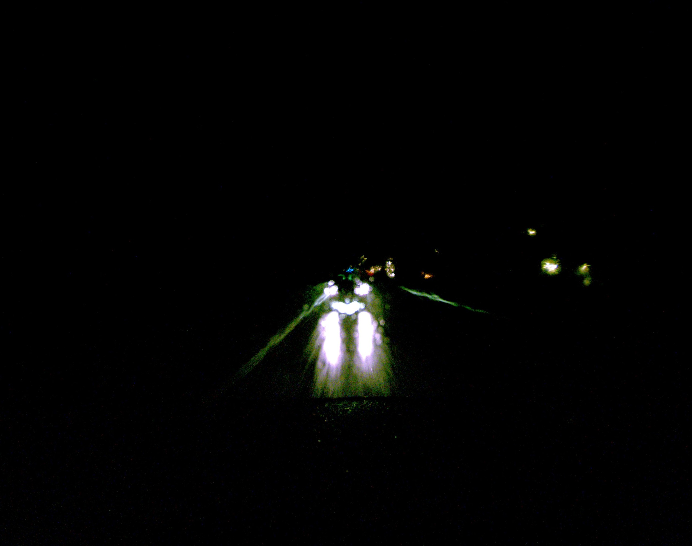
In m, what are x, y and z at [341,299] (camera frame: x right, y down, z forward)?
(-0.25, 1.03, 10.65)

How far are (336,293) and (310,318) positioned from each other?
2.29 metres

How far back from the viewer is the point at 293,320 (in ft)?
26.7

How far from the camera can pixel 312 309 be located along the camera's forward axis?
1101cm

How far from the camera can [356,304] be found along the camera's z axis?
1067 centimetres

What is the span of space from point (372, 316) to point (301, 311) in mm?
2930

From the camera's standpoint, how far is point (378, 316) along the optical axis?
9.17 meters

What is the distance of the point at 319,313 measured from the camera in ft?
33.8

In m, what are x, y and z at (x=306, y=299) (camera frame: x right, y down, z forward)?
(-2.26, 1.32, 13.37)

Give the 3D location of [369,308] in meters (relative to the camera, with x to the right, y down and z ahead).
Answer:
(1.05, 1.52, 11.35)

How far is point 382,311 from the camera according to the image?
10.2 metres

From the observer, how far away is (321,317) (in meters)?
9.28

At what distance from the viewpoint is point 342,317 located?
421 inches

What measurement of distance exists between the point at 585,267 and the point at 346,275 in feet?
296

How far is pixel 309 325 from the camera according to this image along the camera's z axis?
7870 mm
